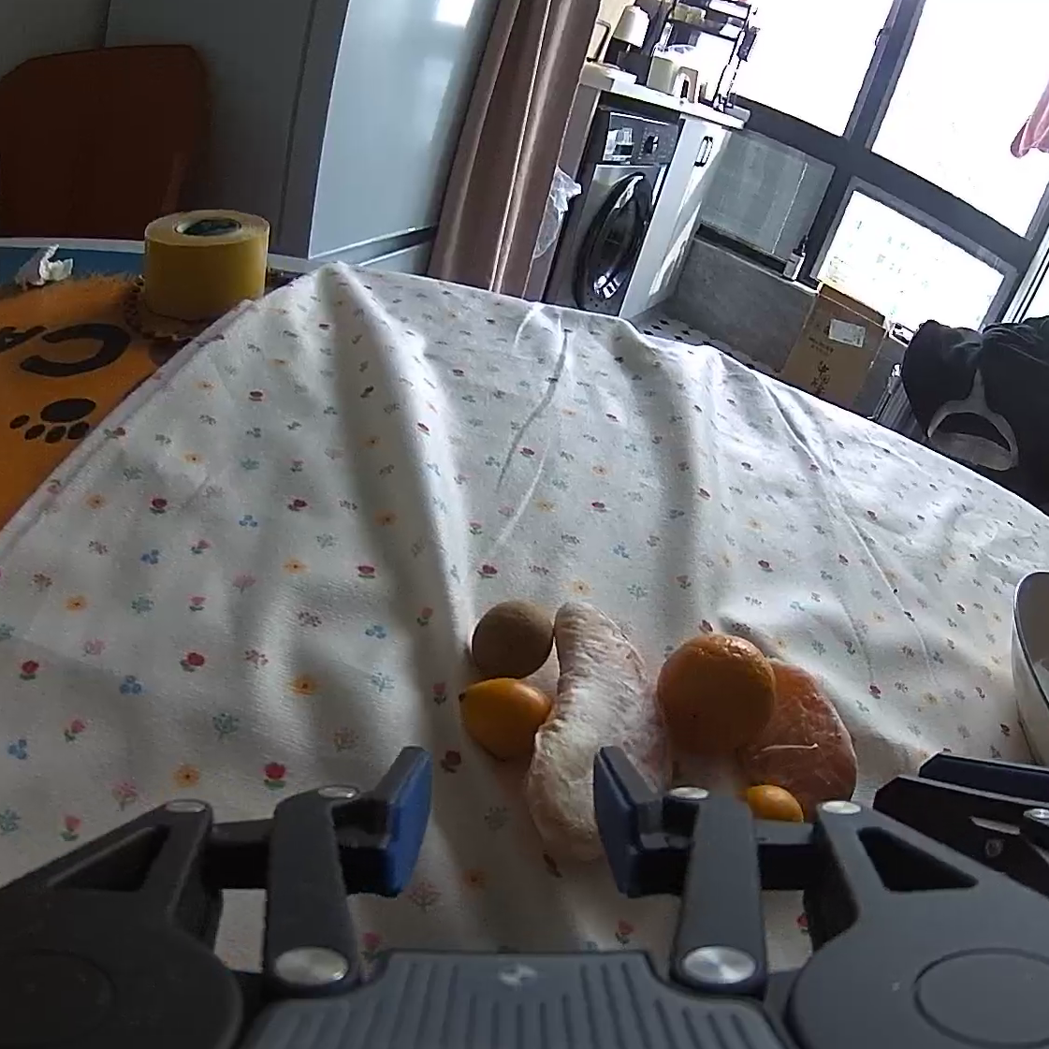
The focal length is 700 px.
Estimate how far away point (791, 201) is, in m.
2.29
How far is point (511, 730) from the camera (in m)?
0.20
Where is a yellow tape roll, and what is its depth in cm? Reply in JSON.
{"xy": [203, 257], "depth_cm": 33.8}
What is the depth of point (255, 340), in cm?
32.7
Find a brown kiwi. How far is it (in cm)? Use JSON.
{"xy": [510, 642], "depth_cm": 21.5}
